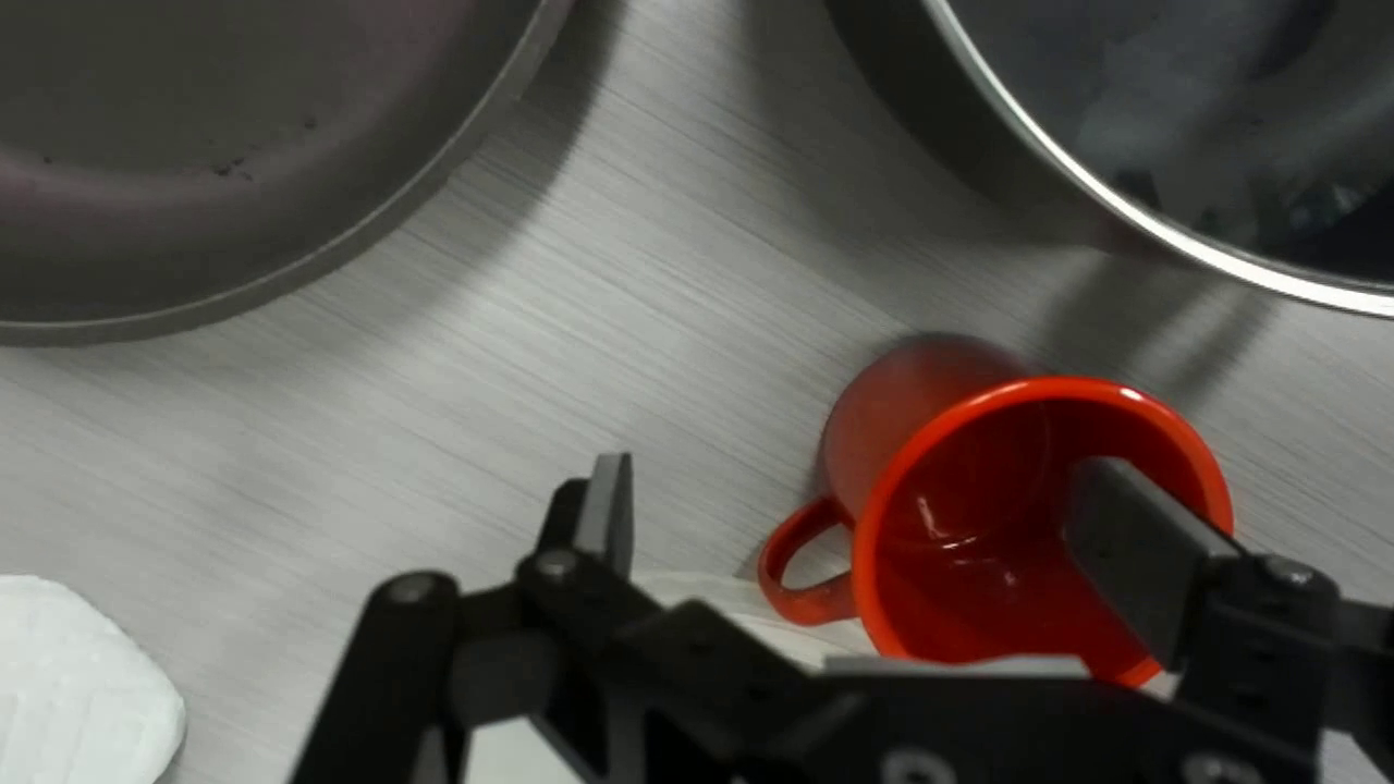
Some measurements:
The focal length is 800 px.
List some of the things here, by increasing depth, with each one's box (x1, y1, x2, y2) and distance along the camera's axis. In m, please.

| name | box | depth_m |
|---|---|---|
| black metal pot | [826, 0, 1394, 317] | 0.241 |
| dark gray frying pan | [0, 0, 572, 343] | 0.247 |
| red mug | [758, 335, 1233, 686] | 0.258 |
| white cloth | [0, 576, 186, 784] | 0.261 |

